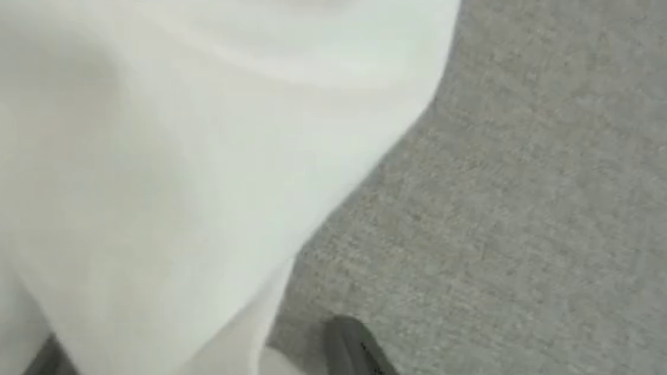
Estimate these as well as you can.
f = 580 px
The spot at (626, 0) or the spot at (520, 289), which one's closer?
the spot at (520, 289)
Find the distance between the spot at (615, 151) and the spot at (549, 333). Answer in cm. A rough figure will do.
4 cm
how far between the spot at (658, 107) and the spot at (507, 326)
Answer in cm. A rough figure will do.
5 cm
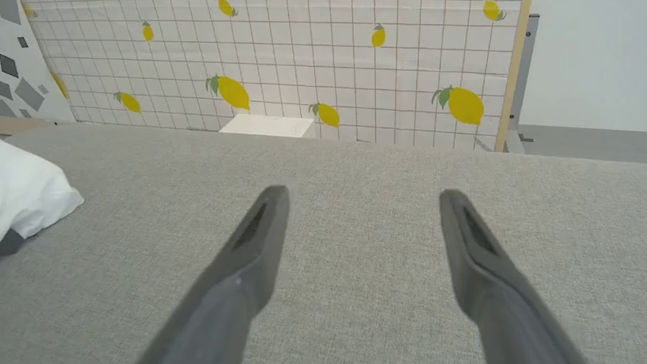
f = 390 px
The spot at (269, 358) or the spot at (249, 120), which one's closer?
the spot at (269, 358)
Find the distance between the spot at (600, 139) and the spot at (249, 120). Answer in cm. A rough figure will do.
96 cm
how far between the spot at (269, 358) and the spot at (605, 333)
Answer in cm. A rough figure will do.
20 cm
